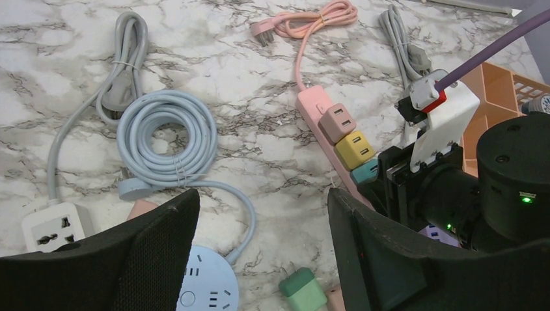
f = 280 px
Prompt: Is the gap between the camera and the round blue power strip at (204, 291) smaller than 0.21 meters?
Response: no

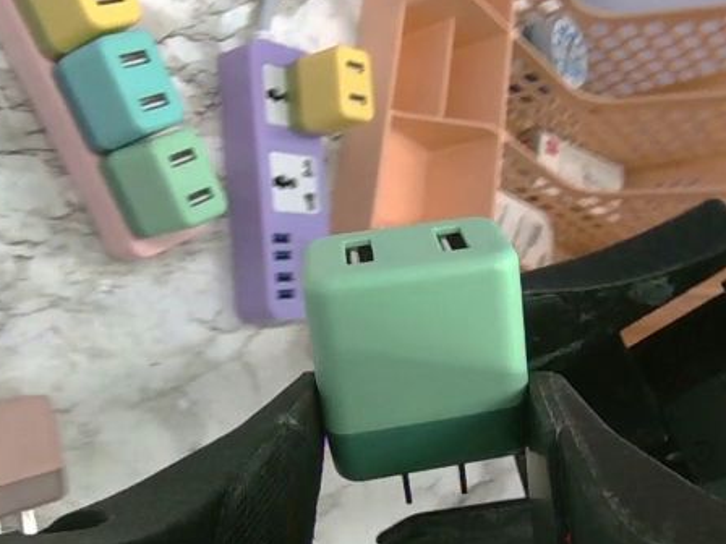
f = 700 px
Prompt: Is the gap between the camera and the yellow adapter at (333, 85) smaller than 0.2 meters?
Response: no

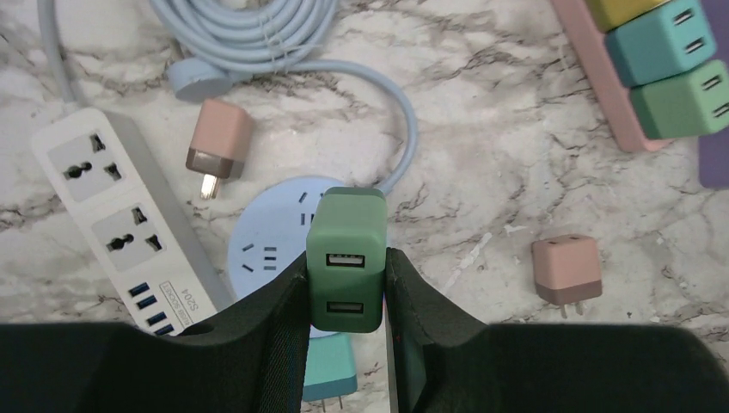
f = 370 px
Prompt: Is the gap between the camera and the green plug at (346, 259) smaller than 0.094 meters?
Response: no

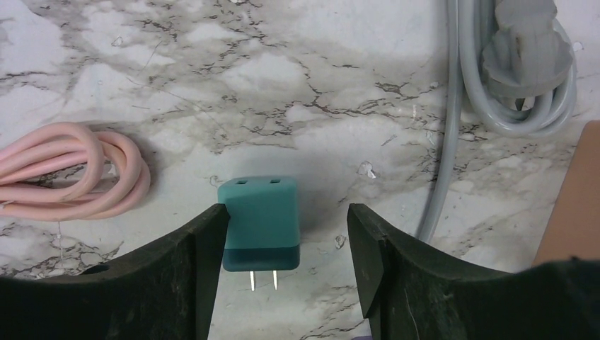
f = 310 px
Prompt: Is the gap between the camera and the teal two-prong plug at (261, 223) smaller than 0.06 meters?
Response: no

